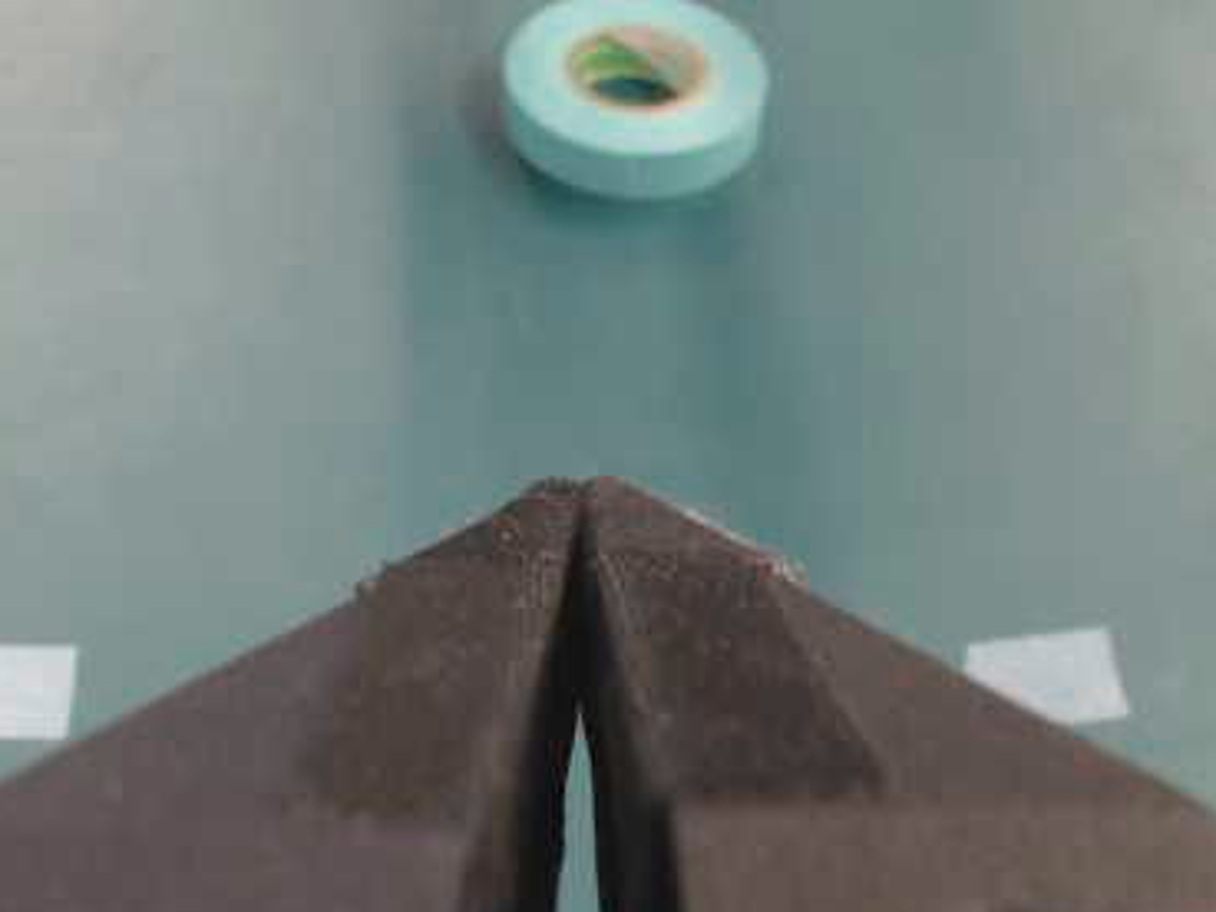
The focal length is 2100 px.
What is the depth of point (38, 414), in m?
0.36
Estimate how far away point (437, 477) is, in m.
0.35
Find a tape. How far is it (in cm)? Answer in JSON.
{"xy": [629, 87], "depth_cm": 42.1}
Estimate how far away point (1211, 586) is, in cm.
34.6
